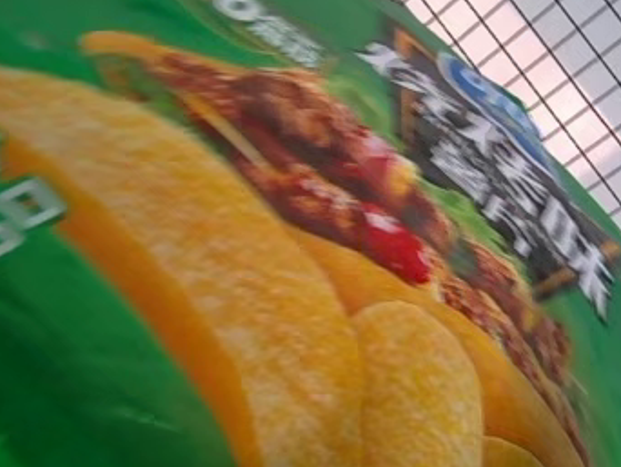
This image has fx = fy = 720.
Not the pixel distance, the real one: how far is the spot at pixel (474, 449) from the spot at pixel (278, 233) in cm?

3.9 centimetres

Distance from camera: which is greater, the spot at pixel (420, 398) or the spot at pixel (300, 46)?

the spot at pixel (300, 46)

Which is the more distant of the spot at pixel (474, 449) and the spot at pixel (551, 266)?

the spot at pixel (551, 266)

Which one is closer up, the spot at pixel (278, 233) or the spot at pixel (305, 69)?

the spot at pixel (278, 233)

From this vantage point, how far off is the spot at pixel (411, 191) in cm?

12.6 centimetres

